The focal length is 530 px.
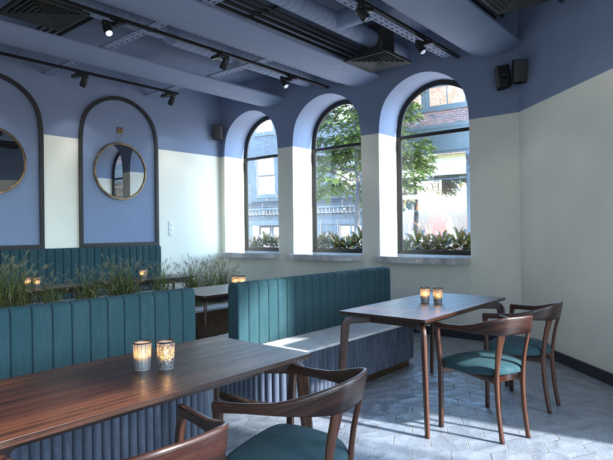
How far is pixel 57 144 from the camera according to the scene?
724 centimetres

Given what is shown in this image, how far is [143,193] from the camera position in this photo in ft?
27.1

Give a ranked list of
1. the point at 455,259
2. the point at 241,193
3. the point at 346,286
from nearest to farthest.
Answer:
the point at 346,286 → the point at 455,259 → the point at 241,193

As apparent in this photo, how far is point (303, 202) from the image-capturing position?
8.54 m

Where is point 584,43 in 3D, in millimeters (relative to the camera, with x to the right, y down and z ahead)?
(2537, -1702, 4844)

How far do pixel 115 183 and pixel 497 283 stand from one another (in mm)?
5493

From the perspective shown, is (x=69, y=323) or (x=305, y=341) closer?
(x=69, y=323)

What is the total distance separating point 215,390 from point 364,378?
1.18 meters

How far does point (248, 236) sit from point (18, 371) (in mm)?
6937

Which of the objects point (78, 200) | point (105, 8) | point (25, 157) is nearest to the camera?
point (105, 8)

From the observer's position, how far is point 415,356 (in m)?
5.64

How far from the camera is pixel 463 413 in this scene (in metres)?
3.86

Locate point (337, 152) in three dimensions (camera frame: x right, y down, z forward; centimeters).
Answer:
(50, -122, 839)

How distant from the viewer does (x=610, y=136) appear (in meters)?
4.50

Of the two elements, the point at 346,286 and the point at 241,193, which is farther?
the point at 241,193

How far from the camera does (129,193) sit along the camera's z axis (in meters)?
8.05

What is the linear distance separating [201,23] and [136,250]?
4.02m

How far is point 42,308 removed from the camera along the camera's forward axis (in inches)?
115

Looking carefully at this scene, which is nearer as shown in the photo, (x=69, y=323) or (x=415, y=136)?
(x=69, y=323)

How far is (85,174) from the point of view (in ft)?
24.8

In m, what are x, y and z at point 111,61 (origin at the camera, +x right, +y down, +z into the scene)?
(-2.34, -2.01, 6.36)

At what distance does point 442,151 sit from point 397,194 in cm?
88

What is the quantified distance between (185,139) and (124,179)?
1.36 metres
